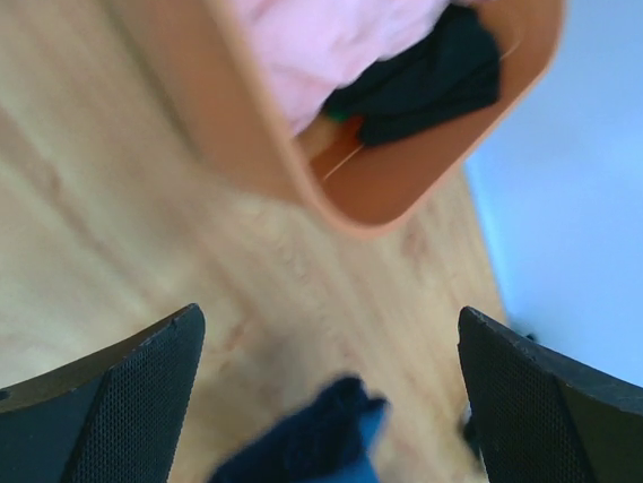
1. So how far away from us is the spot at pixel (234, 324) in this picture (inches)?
17.1 in or so.
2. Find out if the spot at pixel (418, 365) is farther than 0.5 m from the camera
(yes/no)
yes
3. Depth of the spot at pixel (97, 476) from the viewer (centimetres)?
The spot at pixel (97, 476) sits about 8.1 cm away.
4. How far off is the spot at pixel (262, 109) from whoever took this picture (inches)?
Roughly 9.4 in.
